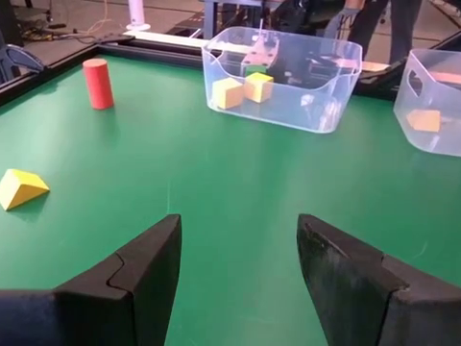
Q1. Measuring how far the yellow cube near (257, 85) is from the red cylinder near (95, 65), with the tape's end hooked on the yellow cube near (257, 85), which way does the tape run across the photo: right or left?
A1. Left.

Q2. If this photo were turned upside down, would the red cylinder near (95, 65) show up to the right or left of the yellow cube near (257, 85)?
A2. Right.

